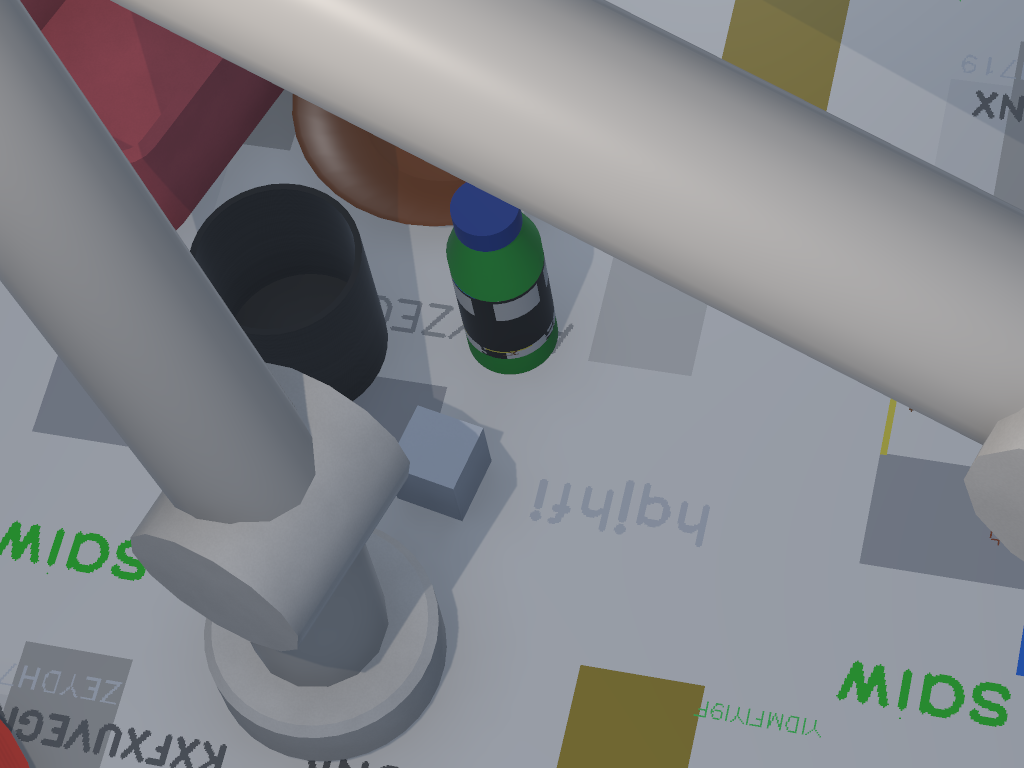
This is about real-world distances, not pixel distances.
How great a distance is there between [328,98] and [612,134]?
0.258 ft

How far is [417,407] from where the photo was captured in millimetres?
1289

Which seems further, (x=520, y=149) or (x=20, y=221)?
(x=20, y=221)

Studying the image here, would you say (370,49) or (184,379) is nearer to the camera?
(370,49)

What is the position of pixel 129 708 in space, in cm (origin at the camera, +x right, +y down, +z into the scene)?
(-16.8, 14.2, 127.0)

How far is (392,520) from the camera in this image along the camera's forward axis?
129.9 centimetres

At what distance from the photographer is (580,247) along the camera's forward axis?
53.42 inches

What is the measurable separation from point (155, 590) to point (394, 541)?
11.7 cm

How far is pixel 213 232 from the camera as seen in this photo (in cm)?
129.8

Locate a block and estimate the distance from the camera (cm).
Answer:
(443, 462), 127.4 cm

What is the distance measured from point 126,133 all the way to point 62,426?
0.525 ft

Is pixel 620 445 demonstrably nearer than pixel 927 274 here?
No

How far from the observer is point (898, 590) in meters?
1.257

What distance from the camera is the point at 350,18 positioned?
75.0 cm

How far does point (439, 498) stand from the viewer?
1.283m

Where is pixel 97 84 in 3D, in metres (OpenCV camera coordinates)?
(-0.204, -0.148, 1.428)

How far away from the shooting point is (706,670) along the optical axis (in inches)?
49.15

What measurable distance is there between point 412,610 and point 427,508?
2.91 inches
